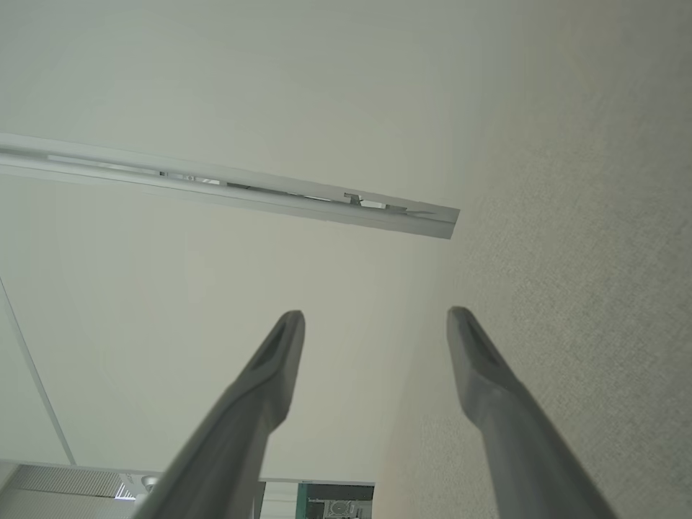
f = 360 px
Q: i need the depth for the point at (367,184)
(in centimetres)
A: 72.4 cm
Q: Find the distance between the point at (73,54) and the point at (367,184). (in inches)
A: 21.0 in
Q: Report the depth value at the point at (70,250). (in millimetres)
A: 781 mm
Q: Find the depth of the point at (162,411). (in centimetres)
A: 96.4 cm
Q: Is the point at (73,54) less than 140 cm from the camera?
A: Yes
